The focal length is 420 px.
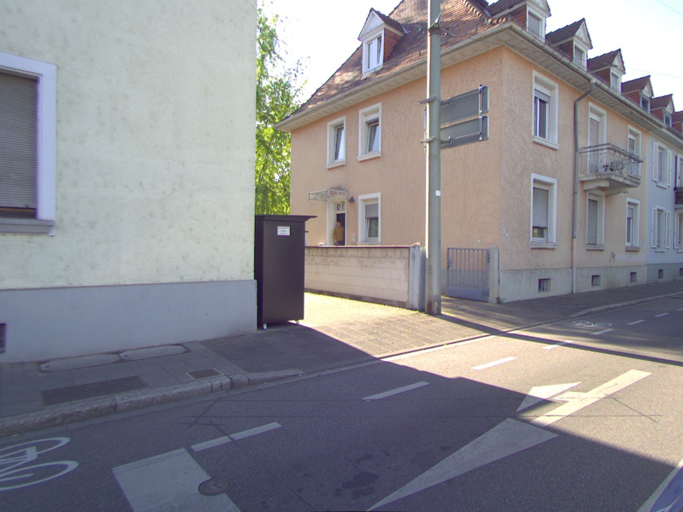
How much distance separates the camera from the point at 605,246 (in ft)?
53.6

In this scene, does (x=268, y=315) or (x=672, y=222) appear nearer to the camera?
(x=268, y=315)

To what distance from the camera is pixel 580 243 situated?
15.1 metres

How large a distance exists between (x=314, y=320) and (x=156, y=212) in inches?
136

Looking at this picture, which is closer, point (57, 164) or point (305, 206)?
point (57, 164)

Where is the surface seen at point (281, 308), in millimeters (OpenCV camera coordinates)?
(-1078, 904, 7665)

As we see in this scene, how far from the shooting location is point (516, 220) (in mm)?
12438

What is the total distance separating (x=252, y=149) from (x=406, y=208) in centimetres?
852

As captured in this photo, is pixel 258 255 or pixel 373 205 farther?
pixel 373 205

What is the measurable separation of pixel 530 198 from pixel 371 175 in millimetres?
5955

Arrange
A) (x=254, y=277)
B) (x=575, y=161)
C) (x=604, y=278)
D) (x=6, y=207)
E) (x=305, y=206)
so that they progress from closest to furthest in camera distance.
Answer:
(x=6, y=207) → (x=254, y=277) → (x=575, y=161) → (x=604, y=278) → (x=305, y=206)

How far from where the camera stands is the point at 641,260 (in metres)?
19.1

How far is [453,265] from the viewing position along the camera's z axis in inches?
519

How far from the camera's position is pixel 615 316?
33.2 ft

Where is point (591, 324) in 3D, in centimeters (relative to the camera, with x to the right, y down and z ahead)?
(539, 143, 894)

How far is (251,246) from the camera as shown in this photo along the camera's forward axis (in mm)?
7262

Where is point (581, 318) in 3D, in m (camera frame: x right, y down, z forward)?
(5.69, 1.43, 9.81)

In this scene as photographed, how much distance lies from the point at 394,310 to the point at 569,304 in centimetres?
555

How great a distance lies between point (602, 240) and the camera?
1657 cm

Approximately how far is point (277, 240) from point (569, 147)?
1177cm

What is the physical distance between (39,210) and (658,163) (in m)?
24.9

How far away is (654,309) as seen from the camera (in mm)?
11298

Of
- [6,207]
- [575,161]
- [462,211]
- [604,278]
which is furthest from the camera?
[604,278]
